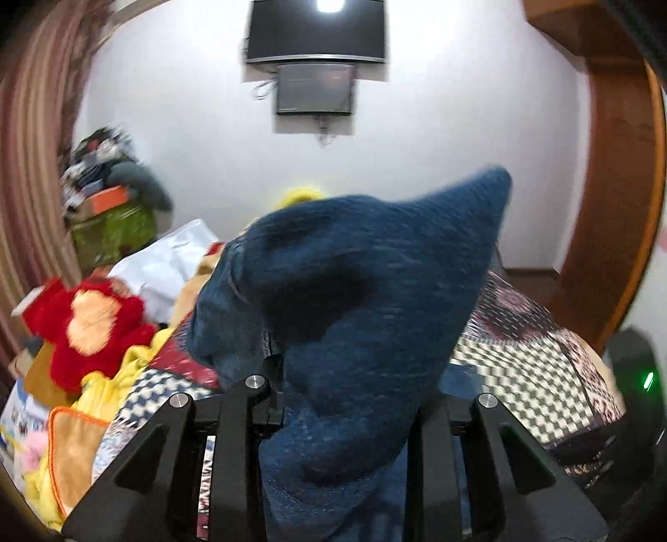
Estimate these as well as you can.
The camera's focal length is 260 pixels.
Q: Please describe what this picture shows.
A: A black gripper holds up a piece of dark blue fabric in a bedroom, with a patterned bed covering, a cluttered pile of belongings and a wall-mounted television behind it.
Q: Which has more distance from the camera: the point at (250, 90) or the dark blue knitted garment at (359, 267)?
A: the point at (250, 90)
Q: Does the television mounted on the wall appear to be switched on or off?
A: Switched off
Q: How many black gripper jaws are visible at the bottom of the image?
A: Two black gripper jaws are visible.
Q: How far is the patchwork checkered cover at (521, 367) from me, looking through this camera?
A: around 0.306m
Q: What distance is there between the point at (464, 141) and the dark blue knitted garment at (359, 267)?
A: around 1.593m
